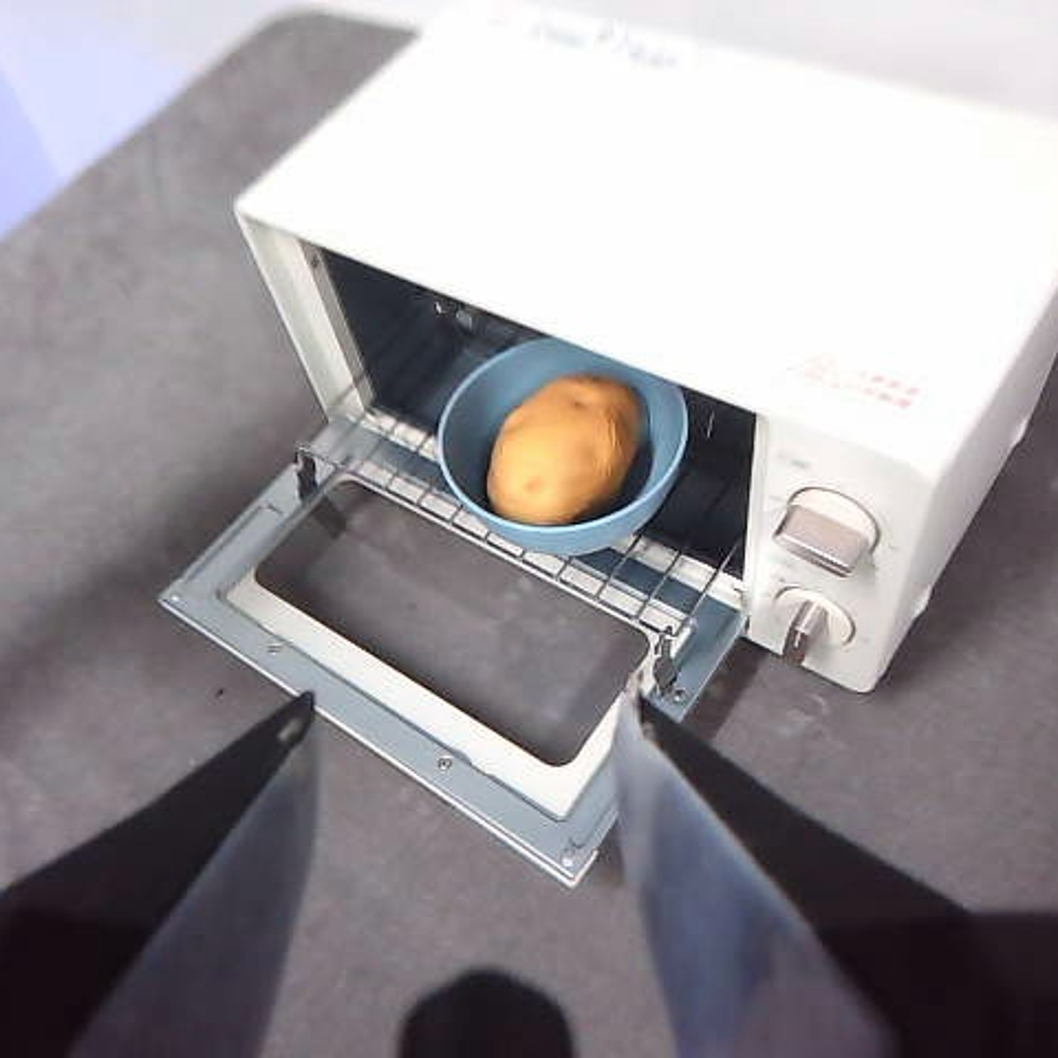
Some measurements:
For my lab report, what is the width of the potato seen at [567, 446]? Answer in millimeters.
65
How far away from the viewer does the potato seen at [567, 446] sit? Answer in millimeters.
462
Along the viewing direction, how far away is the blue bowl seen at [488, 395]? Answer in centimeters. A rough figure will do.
51
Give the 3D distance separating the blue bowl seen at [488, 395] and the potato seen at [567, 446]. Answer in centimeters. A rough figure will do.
7
